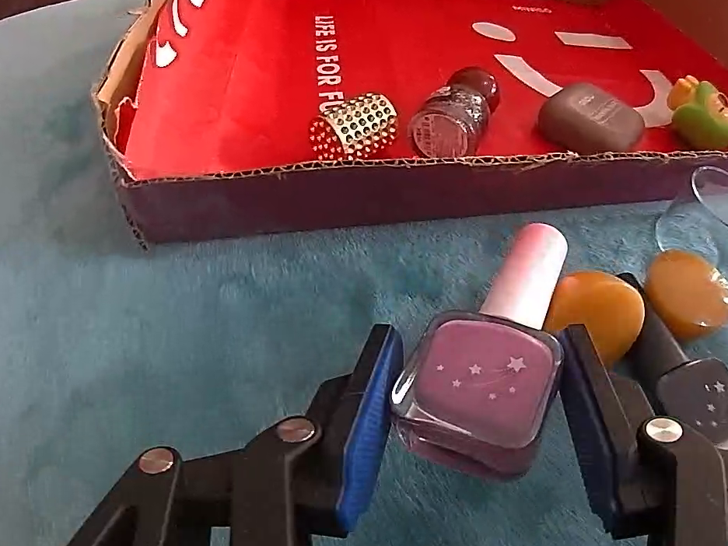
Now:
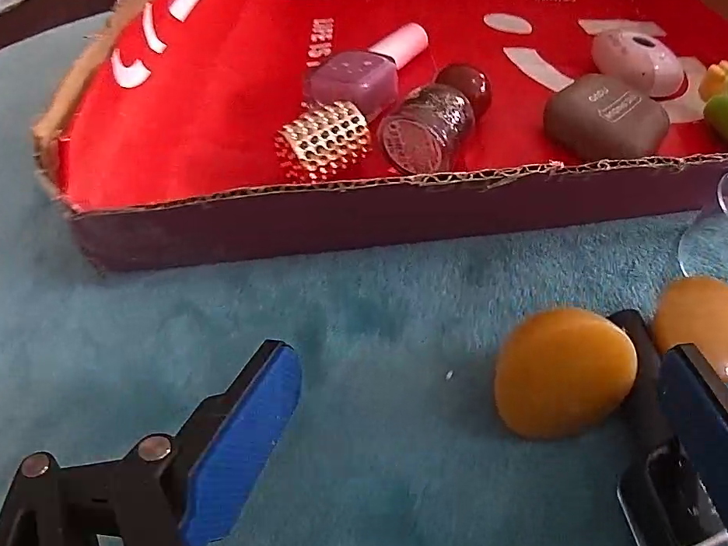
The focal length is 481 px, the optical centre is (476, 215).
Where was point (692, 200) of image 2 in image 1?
[666, 191]
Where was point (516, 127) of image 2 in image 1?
[516, 125]
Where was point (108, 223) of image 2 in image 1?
[168, 191]
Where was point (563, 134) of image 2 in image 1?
[557, 132]
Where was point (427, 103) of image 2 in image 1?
[456, 101]
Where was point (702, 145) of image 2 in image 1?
[673, 145]
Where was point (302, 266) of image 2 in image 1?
[343, 238]
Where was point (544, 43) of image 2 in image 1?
[528, 51]
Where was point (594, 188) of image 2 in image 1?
[593, 177]
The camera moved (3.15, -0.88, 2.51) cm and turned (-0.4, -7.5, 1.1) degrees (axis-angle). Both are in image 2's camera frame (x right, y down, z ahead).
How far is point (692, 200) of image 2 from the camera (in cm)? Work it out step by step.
Same point in image 1: (666, 191)
Lens distortion: too large to triangulate
Depth by eye ≈ 16.9 cm
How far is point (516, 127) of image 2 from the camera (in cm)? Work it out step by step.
Same point in image 1: (516, 125)
Lens distortion: small
Without the rotation = (516, 125) rotated by (0.4, 7.5, -1.1) degrees = (579, 118)
Shift in x = 579 − 516 = 63 px
Pixels from centre = 579 − 476 = 103 px
Depth = (focal length × move right − pixels from centre × move ahead) / shift = (481 × 3.15 − 103 × 2.51) / 63 = (1515.15 − 258.53) / 63 = 1256.62 / 63 = 19.9 cm
